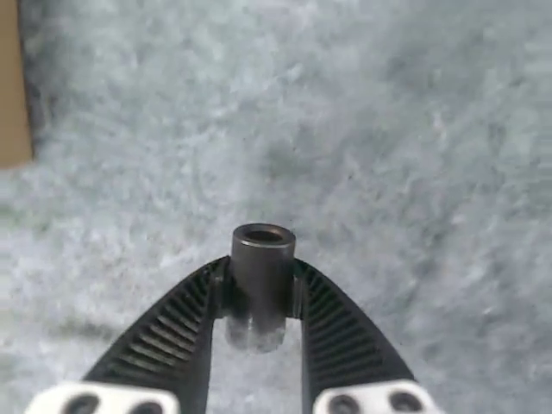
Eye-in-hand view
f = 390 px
(1) Has the upright dark metal sleeve at (259,292) got more than 80 mm of space between it and the camera? Answer yes or no.
Solution: yes
(2) Has the spot at pixel (537,162) got more than 200 mm of space between it and the camera? Answer yes or no.
Solution: no
(3) Has the spot at pixel (68,106) got more than 88 mm of space between it and the camera? Answer yes or no.
Solution: yes
(4) Has the spot at pixel (463,54) got more than 200 mm of space between it and the camera? Answer yes or no.
Solution: no
